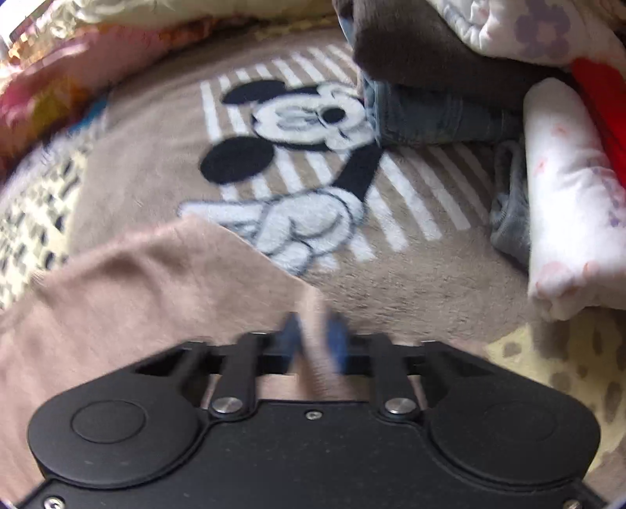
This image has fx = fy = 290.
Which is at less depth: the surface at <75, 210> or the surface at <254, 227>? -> The surface at <254, 227> is in front.
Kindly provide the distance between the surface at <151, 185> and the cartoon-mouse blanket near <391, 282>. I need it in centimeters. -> 21.6 cm
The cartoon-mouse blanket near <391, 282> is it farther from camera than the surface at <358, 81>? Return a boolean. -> False
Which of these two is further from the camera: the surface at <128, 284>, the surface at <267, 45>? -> The surface at <267, 45>.
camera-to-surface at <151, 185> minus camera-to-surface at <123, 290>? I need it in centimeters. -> It's 4.5 cm deeper.
